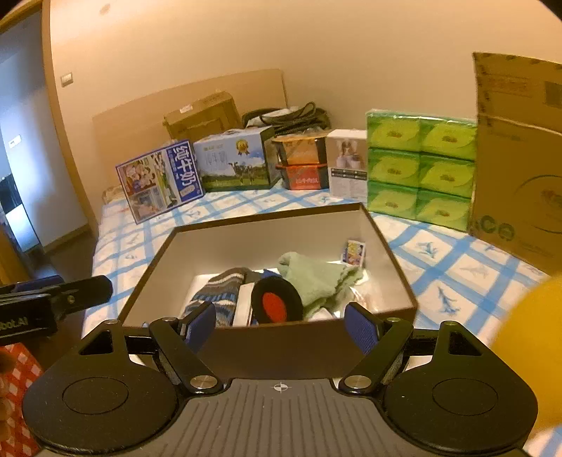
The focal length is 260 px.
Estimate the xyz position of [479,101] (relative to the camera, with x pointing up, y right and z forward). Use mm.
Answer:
(266, 377, 336)

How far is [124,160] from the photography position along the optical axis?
134.4 centimetres

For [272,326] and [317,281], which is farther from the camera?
[317,281]

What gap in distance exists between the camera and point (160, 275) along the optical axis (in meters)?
0.382

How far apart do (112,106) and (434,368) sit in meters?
1.809

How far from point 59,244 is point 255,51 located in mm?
2783

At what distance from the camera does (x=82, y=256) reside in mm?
1867

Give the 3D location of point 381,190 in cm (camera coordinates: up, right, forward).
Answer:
(12.6, 24.4, 59.8)

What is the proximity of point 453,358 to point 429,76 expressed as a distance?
3.949 ft

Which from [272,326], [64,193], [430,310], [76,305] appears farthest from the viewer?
[64,193]

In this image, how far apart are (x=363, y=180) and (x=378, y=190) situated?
65 millimetres

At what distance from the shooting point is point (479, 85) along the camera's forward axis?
0.316 metres

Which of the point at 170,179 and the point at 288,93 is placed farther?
the point at 288,93

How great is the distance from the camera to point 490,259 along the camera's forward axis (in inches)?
15.58

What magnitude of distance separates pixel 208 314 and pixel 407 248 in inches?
18.42

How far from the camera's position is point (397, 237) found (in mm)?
526

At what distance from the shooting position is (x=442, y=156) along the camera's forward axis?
466 mm

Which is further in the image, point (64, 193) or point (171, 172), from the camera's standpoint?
point (64, 193)

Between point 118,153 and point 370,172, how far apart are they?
1451 mm

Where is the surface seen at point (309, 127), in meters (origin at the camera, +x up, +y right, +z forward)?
(0.646, 0.159, 1.372)

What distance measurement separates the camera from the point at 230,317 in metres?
0.361

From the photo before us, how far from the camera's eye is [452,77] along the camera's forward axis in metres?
0.729

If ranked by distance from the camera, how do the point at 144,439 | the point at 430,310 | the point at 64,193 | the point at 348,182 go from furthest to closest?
the point at 64,193 → the point at 348,182 → the point at 430,310 → the point at 144,439
